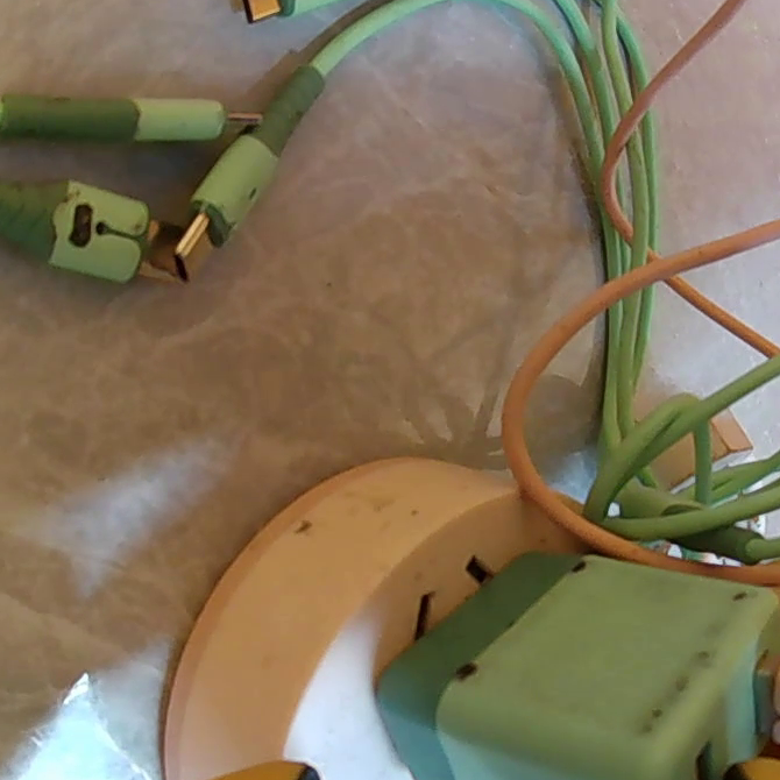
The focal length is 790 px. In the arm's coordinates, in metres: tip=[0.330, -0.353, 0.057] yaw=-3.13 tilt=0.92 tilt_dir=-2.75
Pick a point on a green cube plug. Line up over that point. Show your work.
Green cube plug: pixel (585, 707)
Where the gripper would land: (455, 757)
Offset right in the picture ≈ 0.008 m
Offset up in the picture ≈ 0.010 m
Picture right, in the arm's axes = (cos(yaw), sin(yaw)) = (cos(-3.13), sin(-3.13)) = (-1.000, -0.012)
Picture up, in the arm's axes = (-sin(yaw), cos(yaw)) = (0.012, -1.000)
Move = offset right · picture right + offset up · picture up = 0.008 · (-1.000, -0.012) + 0.010 · (0.012, -1.000) = (-0.008, -0.010) m
Goal = tip + move = (0.330, -0.353) + (-0.008, -0.010) = (0.322, -0.363) m
Distance to move = √((-0.008)² + (-0.010)²) = 0.013 m
Lined up to begin with (within 0.02 m)? 0.013 < 0.02, so yes
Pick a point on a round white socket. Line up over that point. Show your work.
Round white socket: pixel (256, 611)
Where the gripper would land: (455, 757)
Offset right in the picture ≈ -0.004 m
Offset up in the picture ≈ 0.012 m
Picture right, in the arm's axes = (cos(yaw), sin(yaw)) = (cos(-3.13), sin(-3.13)) = (-1.000, -0.012)
Picture up, in the arm's axes = (-sin(yaw), cos(yaw)) = (0.012, -1.000)
Move = offset right · picture right + offset up · picture up = -0.004 · (-1.000, -0.012) + 0.012 · (0.012, -1.000) = (0.004, -0.012) m
Goal = tip + move = (0.330, -0.353) + (0.004, -0.012) = (0.334, -0.365) m
Distance to move = √(0.004² + (-0.012)²) = 0.013 m
Lined up to begin with (within 0.02 m)? 0.013 < 0.02, so yes
